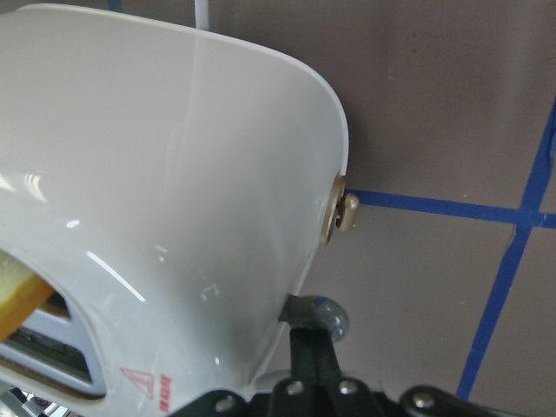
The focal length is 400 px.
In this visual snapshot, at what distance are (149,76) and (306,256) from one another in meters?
0.10

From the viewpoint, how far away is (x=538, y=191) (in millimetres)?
218

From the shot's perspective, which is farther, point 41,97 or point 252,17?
point 252,17

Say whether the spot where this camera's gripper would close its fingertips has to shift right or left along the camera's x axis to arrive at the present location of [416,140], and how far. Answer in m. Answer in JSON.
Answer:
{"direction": "right", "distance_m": 0.064}

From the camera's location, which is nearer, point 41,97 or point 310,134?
point 41,97

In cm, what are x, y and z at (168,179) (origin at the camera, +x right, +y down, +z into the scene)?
(-3.4, -0.9, 12.3)

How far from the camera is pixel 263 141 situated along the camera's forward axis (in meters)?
0.15

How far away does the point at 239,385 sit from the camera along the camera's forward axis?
13.5cm

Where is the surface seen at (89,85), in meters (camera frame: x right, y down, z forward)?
(-0.072, -0.046, 0.152)

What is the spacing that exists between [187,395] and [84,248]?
0.06 m

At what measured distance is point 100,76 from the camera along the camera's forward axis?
158 mm

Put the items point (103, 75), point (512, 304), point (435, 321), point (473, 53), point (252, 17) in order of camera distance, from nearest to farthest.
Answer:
1. point (103, 75)
2. point (473, 53)
3. point (252, 17)
4. point (512, 304)
5. point (435, 321)

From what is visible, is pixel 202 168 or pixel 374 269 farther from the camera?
pixel 374 269

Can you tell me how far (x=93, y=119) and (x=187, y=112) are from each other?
0.03 metres

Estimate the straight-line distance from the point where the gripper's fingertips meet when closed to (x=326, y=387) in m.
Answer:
0.04

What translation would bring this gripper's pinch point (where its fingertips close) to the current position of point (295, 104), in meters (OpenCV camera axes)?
(-0.005, -0.103, 0.016)

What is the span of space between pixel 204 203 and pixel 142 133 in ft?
0.11

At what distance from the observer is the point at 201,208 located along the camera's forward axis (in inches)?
4.85

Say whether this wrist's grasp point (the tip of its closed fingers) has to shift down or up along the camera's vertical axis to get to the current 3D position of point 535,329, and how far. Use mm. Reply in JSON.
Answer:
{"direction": "down", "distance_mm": 23}

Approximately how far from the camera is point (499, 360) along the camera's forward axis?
29.3 cm

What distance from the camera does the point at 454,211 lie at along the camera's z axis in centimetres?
24.0

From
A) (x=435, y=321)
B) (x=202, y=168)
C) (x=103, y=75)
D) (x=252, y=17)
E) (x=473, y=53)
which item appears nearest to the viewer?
(x=202, y=168)

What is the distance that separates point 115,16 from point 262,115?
0.12 m

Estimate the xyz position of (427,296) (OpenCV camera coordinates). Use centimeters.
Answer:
(10.3, 6.1, 28.2)

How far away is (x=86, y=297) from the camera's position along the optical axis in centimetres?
11.2

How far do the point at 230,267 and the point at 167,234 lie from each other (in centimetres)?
2.3

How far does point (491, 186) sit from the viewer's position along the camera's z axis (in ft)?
0.74
